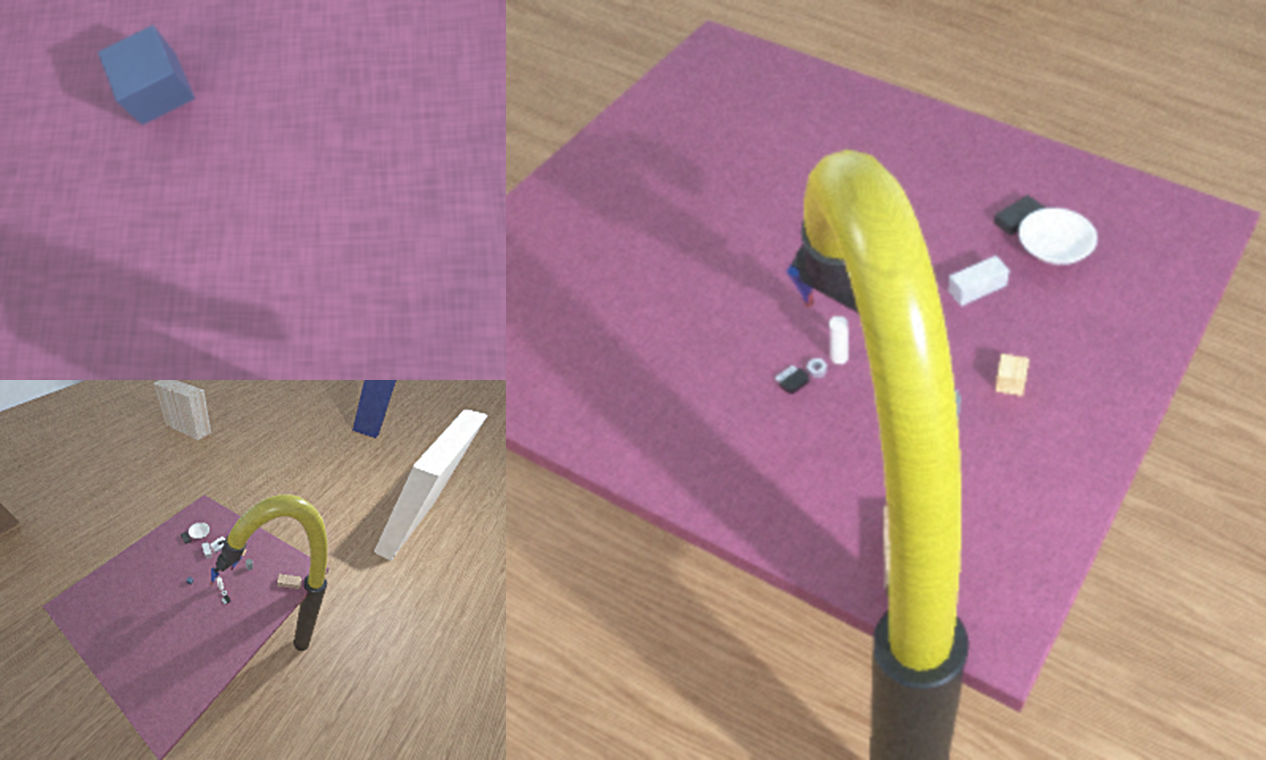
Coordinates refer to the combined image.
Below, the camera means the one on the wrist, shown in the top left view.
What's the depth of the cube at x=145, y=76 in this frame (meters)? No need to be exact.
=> 0.22 meters.
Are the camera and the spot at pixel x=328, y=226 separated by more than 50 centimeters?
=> No.
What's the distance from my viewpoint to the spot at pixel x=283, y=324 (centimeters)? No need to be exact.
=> 20 centimeters.
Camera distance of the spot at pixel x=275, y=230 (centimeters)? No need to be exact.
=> 21 centimeters.
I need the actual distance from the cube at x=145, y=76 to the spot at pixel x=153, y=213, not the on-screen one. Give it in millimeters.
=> 46 millimeters.
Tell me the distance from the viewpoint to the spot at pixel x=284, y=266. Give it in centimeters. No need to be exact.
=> 21 centimeters.
